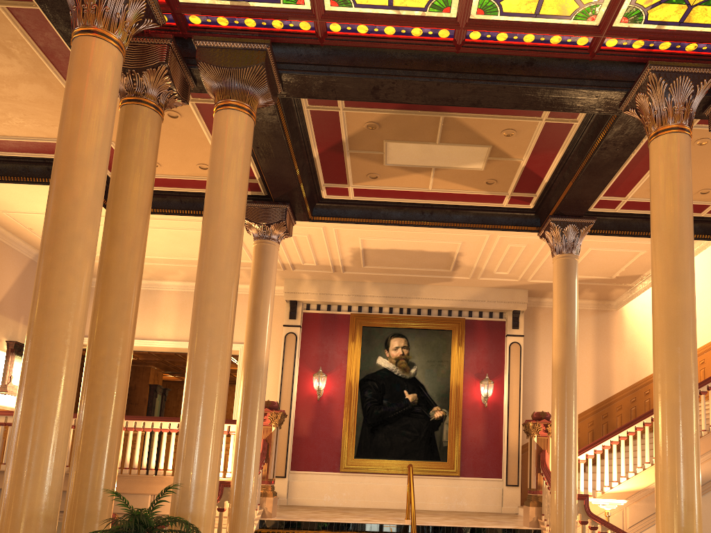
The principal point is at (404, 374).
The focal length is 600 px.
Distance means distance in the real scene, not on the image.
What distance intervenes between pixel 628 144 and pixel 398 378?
7460mm

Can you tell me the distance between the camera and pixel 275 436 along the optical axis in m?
9.23

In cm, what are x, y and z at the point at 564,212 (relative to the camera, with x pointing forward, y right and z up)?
(831, 219, 223)

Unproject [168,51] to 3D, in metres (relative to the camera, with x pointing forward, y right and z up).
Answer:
(5.18, -2.05, 2.77)

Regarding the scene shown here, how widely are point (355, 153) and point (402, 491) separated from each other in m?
7.37

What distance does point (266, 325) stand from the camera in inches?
325

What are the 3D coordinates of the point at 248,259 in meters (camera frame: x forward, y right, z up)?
(11.88, -3.07, 2.26)

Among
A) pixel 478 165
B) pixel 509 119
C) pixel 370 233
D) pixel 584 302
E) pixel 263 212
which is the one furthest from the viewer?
pixel 584 302

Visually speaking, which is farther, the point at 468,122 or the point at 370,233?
the point at 370,233

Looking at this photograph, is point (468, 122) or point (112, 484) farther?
point (468, 122)

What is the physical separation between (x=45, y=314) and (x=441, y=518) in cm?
768

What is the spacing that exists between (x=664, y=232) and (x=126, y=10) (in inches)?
184

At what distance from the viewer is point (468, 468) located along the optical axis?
12.9 m

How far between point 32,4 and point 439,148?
4287 mm

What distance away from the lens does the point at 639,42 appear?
546 cm

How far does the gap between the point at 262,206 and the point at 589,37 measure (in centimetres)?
468

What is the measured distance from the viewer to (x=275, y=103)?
5.76 m

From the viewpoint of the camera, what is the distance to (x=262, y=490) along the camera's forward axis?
908 cm

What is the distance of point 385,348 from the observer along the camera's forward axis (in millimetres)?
13209

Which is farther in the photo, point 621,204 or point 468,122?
point 621,204

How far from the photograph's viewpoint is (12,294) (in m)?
11.3

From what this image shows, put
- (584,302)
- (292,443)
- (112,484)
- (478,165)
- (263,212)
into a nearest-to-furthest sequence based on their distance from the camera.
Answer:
(112,484) < (478,165) < (263,212) < (292,443) < (584,302)

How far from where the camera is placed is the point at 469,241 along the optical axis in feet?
34.6
